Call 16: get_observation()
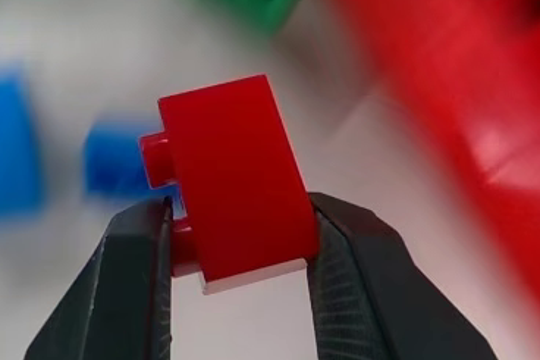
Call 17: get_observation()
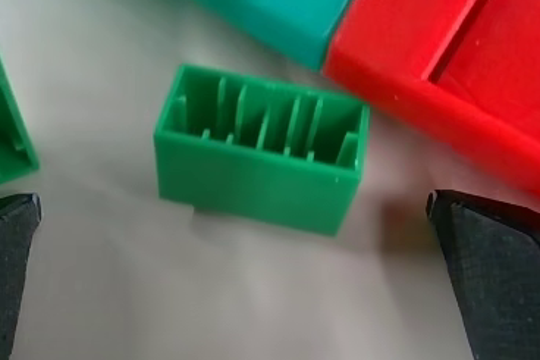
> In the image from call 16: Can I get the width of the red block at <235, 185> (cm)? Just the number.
2.0
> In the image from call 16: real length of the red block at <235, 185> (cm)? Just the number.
3.2
